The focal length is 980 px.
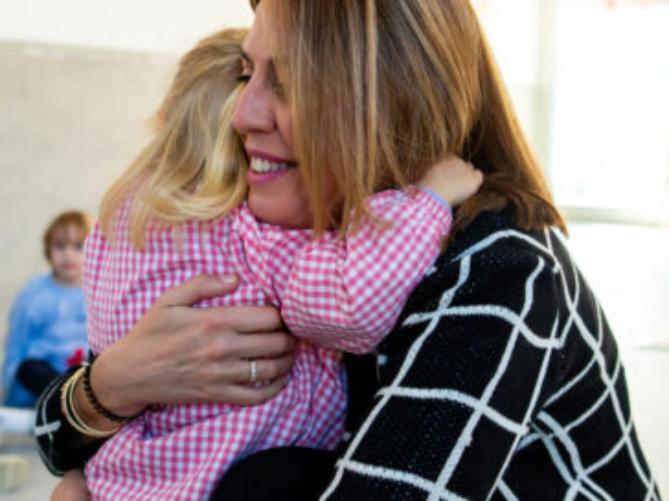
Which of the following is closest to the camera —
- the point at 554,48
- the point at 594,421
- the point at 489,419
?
the point at 489,419

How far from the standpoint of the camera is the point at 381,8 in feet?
3.13

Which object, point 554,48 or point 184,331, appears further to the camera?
point 554,48

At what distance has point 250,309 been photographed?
1.10m

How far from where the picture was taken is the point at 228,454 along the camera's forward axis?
3.59ft

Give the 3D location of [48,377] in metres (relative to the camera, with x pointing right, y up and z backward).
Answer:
(-0.85, -0.38, -2.87)

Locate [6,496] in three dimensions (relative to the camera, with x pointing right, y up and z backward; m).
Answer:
(-0.80, -0.60, -2.32)

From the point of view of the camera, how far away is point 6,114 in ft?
10.7

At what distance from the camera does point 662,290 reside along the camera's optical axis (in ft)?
17.2

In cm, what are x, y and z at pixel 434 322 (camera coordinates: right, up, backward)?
(9, -7, -90)

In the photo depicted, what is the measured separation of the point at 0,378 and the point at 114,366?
2248mm

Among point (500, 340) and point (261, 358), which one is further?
point (261, 358)

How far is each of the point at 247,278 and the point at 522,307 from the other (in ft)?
1.25

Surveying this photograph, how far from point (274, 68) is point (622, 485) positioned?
0.59 meters

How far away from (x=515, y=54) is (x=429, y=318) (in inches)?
290

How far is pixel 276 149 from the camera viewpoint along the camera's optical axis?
1.05 metres

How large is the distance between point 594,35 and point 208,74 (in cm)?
757

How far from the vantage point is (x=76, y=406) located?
1205 mm

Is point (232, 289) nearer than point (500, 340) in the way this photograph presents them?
No

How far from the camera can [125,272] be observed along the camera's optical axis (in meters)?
1.23

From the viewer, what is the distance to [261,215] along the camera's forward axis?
3.70 feet

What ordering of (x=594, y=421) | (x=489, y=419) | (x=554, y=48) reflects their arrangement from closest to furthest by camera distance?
(x=489, y=419) < (x=594, y=421) < (x=554, y=48)

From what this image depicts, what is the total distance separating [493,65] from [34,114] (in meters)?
2.60
